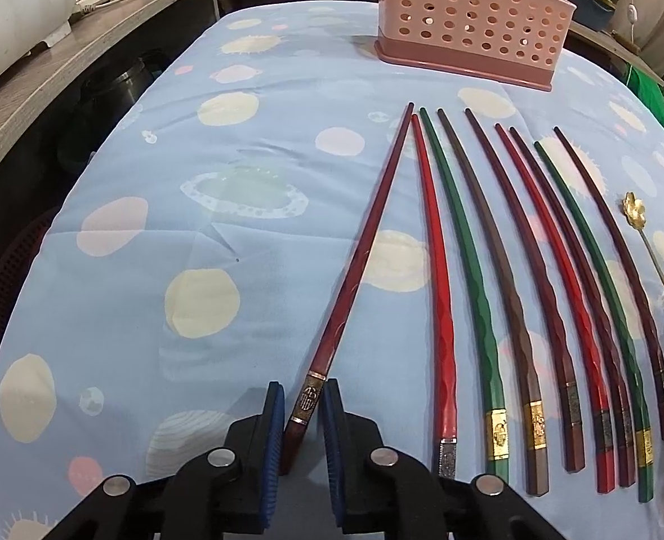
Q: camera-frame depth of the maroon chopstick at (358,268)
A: Roughly 15.5 centimeters from the viewpoint.
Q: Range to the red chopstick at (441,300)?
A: The depth is 14.5 centimeters.
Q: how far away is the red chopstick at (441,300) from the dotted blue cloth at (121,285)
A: About 15.1 centimeters.
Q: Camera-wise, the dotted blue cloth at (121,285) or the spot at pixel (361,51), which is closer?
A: The dotted blue cloth at (121,285) is nearer.
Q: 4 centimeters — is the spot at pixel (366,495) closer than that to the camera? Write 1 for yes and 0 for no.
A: 0
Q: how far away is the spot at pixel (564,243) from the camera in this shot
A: The depth is 16.9 centimeters.
